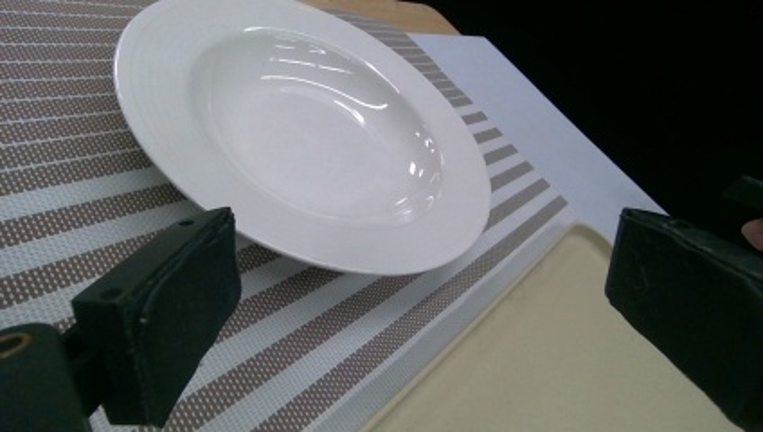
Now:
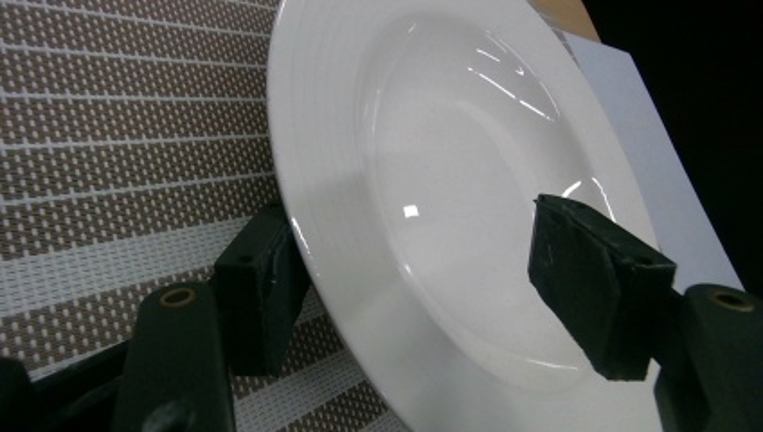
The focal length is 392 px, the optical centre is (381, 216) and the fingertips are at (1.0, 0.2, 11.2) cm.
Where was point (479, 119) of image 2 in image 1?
[304, 92]
